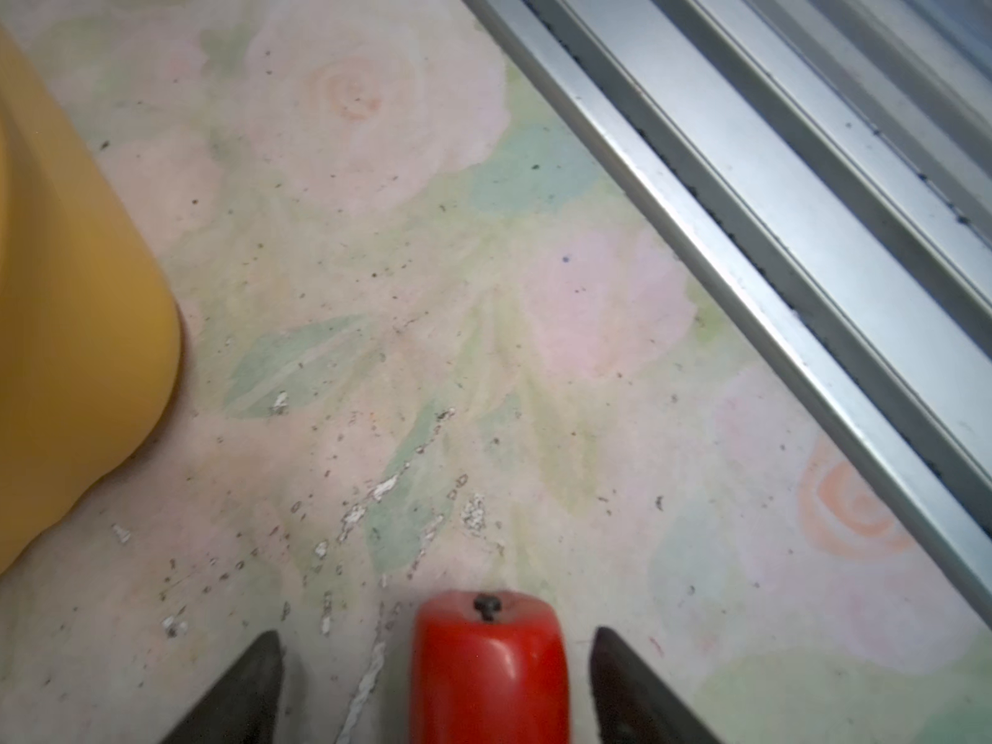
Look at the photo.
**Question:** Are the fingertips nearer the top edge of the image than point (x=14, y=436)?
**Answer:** no

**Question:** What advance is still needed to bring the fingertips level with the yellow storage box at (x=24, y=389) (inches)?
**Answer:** approx. 0.2 inches

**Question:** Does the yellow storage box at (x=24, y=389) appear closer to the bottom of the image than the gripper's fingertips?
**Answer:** no

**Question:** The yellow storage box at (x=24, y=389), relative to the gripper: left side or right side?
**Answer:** left

